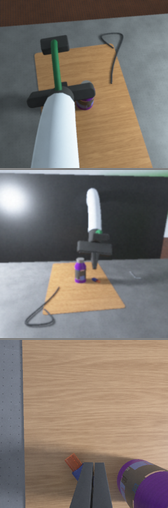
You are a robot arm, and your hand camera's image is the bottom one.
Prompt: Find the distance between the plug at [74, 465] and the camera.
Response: 17.0cm

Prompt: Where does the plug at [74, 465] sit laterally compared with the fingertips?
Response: left: 2.2cm

